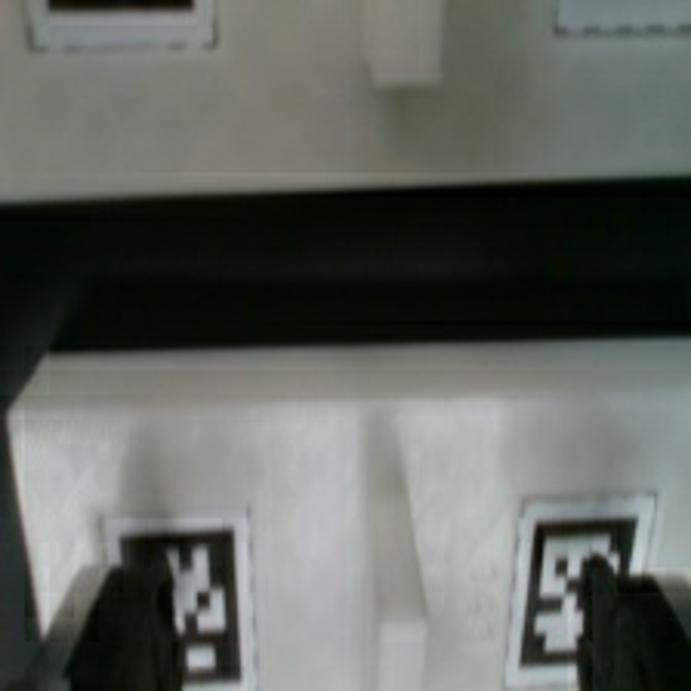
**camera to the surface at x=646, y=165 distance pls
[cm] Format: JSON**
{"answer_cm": 7.7}

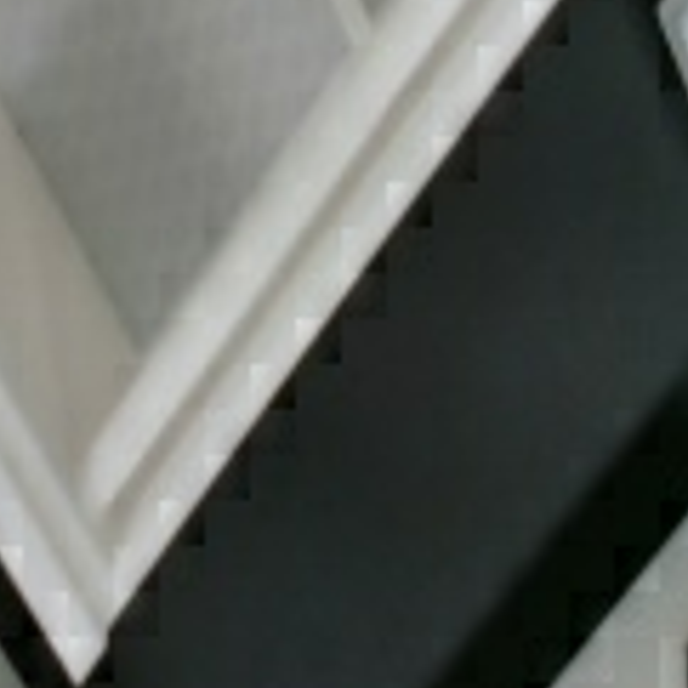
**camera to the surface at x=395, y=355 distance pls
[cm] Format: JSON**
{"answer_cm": 20.6}

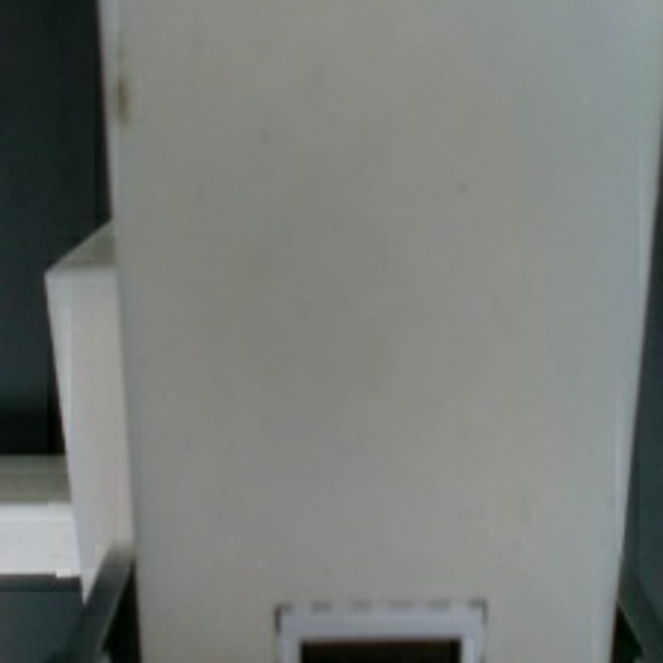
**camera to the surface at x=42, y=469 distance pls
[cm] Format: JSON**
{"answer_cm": 22.6}

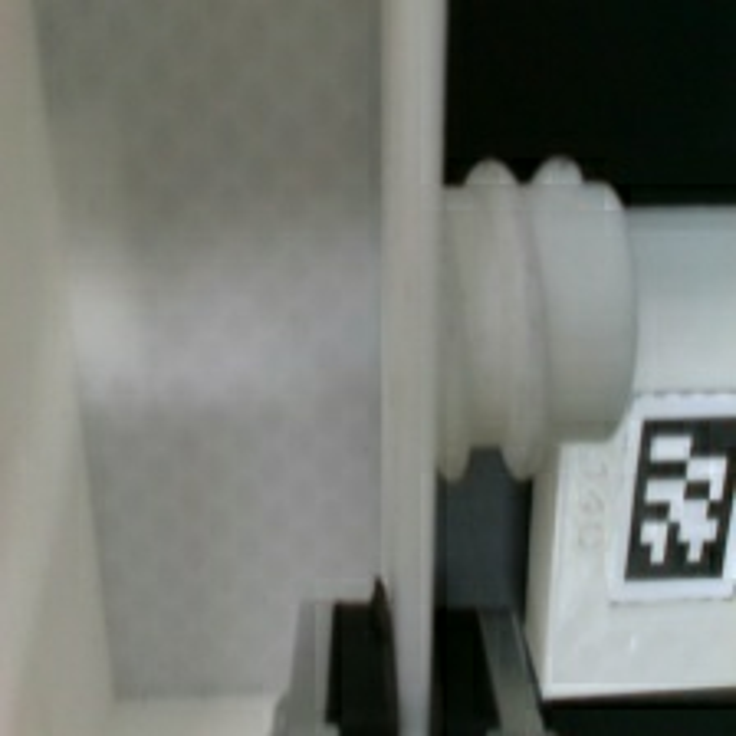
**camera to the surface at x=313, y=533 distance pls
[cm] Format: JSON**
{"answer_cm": 11.4}

